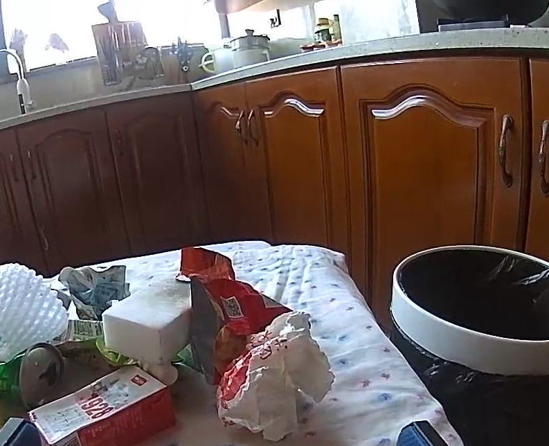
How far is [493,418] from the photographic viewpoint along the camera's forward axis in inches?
10.06

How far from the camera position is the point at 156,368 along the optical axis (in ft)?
0.838

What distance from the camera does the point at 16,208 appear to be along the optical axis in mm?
1385

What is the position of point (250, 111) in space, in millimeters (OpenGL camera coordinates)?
(-65, 346, -1296)

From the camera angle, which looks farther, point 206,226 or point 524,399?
point 206,226

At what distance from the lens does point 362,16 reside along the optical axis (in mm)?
1181

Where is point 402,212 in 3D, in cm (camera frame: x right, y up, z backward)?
(26.1, 2.8, -84.6)

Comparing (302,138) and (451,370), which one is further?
(302,138)

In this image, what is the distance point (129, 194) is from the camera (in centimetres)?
160.5

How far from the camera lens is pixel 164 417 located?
0.785 ft

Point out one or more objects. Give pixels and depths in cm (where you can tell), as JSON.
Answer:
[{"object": "red-and-white carton", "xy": [103, 419], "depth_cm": 21.1}, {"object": "bin", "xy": [493, 335]}, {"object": "white foam block", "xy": [148, 328], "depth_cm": 24.9}, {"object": "crumpled white-and-red paper", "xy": [276, 375], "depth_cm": 21.7}]

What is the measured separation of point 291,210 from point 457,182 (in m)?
0.584

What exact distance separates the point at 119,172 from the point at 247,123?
1.886 feet

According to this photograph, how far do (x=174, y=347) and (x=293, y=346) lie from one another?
82 millimetres

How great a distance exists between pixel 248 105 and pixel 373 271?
0.652 metres

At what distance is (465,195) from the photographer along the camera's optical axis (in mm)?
699

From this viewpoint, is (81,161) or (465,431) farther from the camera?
(81,161)

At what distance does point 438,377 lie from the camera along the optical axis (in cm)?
28.1
